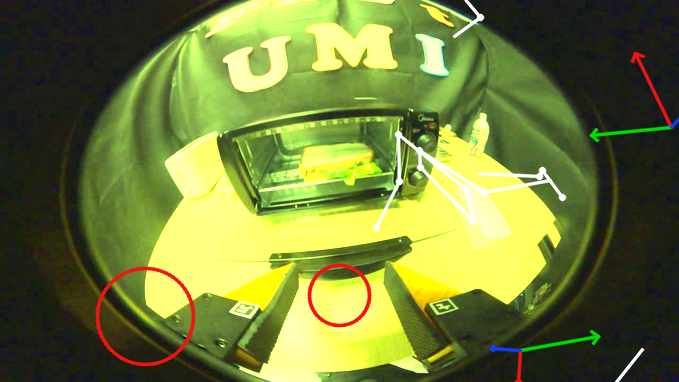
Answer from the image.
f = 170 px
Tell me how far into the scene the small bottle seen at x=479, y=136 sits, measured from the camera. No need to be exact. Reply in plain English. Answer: Approximately 44cm.
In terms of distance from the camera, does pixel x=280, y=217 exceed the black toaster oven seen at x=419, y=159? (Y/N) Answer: Y
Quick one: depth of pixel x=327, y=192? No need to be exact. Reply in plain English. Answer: I'd say 30cm.
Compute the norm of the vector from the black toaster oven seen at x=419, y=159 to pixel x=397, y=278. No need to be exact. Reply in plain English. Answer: My estimate is 23cm.
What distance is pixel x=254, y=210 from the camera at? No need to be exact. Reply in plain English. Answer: Roughly 28cm.
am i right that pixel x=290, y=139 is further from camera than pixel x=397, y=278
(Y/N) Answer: Y
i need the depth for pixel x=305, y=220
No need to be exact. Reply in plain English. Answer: Around 30cm.
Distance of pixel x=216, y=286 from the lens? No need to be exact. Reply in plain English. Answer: 18cm, roughly.
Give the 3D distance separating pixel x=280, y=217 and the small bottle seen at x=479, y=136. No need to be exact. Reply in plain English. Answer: Around 68cm, point to point.
